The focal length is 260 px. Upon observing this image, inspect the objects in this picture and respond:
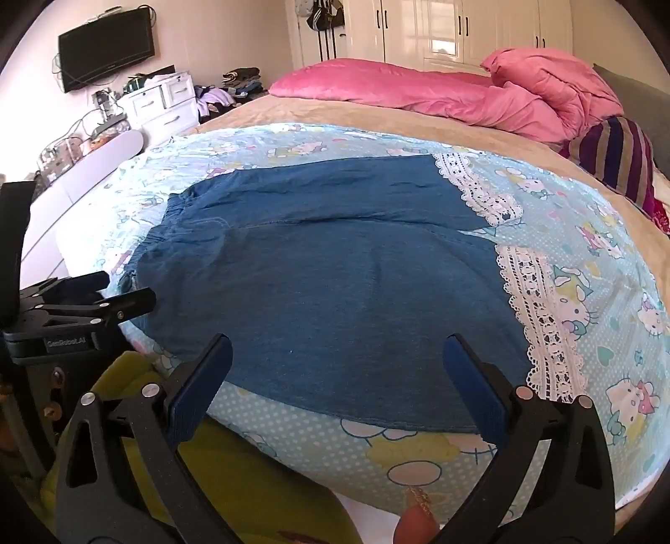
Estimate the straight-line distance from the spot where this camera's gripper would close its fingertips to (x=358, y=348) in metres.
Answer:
0.062

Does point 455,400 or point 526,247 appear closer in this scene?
point 455,400

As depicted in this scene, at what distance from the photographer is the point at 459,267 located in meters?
0.228

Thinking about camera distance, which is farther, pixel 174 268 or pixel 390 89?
pixel 390 89

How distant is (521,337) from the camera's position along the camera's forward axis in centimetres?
16.6

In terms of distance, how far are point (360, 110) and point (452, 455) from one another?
927mm

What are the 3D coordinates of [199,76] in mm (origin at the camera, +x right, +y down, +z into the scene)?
(-1193, -1693, 1584)

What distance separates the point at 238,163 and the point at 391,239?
15.60 inches

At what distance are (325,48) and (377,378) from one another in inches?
143.92

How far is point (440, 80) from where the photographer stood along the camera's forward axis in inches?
28.58

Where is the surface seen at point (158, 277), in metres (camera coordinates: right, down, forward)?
(-0.194, 0.011, 0.238)

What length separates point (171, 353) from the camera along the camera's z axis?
19.4cm

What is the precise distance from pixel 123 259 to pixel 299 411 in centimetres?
34.8

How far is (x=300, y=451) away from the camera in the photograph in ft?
0.489

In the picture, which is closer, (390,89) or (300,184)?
(300,184)

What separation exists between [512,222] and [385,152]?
0.277 meters

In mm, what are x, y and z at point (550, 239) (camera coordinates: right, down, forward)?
(292, -38, 258)

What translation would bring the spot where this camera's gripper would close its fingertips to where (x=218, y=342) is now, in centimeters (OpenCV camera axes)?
(-4.8, -0.6, -3.6)

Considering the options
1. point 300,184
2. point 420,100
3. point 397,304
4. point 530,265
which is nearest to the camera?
point 397,304

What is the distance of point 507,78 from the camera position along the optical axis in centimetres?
54.6

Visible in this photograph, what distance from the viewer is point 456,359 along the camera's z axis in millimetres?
94

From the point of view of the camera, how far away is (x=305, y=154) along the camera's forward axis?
0.481 m

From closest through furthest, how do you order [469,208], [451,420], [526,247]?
[451,420]
[526,247]
[469,208]

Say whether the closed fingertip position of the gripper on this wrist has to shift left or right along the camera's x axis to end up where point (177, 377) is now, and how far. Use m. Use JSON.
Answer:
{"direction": "left", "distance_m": 0.054}

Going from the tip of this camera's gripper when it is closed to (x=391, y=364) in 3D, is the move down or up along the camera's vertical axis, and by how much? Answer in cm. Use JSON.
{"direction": "down", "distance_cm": 3.3}

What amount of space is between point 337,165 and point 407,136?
26.3 cm

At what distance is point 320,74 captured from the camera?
101.4 cm
